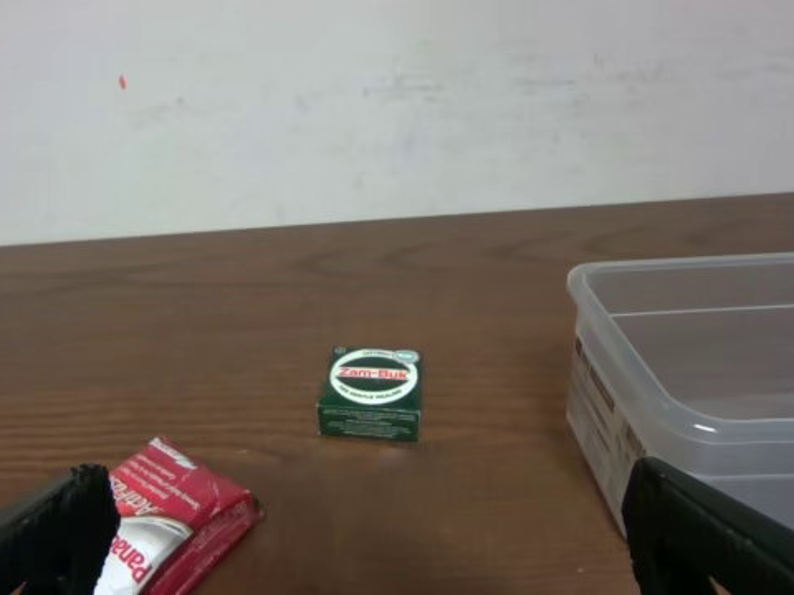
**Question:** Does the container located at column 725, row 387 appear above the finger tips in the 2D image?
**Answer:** Yes.

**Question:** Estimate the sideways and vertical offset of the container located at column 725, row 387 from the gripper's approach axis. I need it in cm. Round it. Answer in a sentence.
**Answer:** The alignment correction needed for the container located at column 725, row 387 in gripper coordinates is 24 cm right and 13 cm down.

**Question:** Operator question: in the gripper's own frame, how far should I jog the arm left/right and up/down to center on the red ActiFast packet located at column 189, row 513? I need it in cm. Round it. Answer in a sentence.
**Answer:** The alignment correction needed for the red ActiFast packet located at column 189, row 513 in the end effector's frame is 8 cm left and 13 cm down.

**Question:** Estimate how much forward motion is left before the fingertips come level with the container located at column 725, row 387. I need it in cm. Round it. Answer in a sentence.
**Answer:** In the pointing direction, the distance still to close between the jaws and the container located at column 725, row 387 is 22 cm.

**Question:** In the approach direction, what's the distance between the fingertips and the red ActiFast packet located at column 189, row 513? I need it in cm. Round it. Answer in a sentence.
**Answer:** The axial distance from the jaws to the red ActiFast packet located at column 189, row 513 is 11 cm.

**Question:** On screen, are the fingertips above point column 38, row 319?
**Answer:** No.

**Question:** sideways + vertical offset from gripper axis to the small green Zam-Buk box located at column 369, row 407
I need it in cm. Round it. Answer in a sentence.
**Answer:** The in-plane displacement from the gripper axis to the small green Zam-Buk box located at column 369, row 407 amounts to 1 cm right and 13 cm down.

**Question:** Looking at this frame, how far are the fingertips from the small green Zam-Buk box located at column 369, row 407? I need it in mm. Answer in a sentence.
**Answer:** From the fingertips, the distance to the small green Zam-Buk box located at column 369, row 407 comes to 228 mm.

